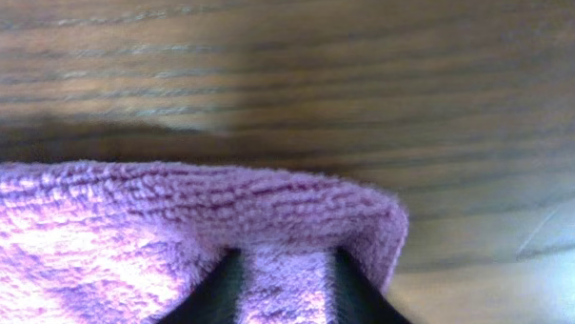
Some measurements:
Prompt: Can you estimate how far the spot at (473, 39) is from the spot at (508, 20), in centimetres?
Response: 1.0 cm

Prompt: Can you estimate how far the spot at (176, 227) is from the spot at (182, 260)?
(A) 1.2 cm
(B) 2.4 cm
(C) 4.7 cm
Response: A

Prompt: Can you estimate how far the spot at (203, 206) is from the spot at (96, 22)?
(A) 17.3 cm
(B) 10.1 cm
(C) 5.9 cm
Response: C

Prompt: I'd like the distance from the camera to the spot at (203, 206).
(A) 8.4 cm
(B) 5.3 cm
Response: A

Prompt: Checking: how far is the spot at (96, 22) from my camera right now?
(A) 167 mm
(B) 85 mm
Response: B

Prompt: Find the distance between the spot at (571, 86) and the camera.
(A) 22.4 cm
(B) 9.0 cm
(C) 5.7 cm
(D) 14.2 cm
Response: B

